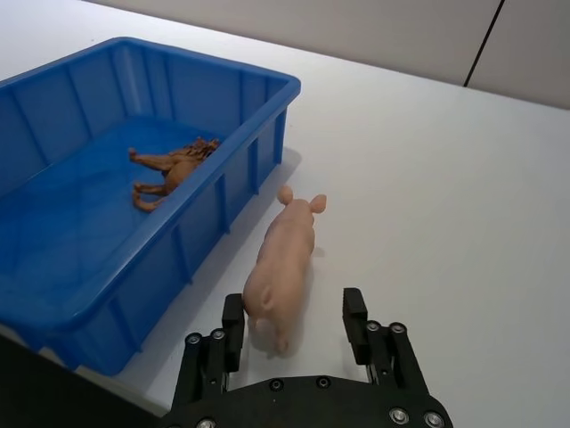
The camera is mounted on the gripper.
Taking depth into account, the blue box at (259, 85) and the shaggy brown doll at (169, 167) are 0.099 m apart.
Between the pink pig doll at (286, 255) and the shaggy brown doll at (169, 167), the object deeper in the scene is the shaggy brown doll.
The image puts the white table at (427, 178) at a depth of 0.311 m.
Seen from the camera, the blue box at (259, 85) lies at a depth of 0.282 m.
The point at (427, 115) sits 0.398 m from the camera.
